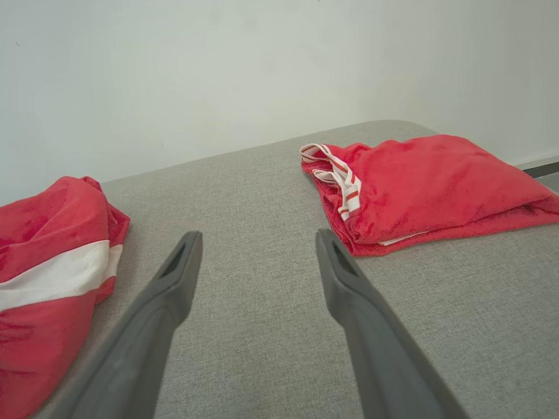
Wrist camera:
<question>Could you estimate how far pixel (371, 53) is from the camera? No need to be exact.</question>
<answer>Around 619 mm.</answer>
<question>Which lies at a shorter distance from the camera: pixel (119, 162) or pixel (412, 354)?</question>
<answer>Pixel (412, 354) is closer to the camera.</answer>
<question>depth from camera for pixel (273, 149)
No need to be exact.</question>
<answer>467 mm, roughly.</answer>
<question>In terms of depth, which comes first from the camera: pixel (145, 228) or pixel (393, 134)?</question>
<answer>Pretty sure it's pixel (145, 228).</answer>
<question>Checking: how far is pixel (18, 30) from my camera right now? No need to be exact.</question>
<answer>Roughly 502 mm from the viewpoint.</answer>
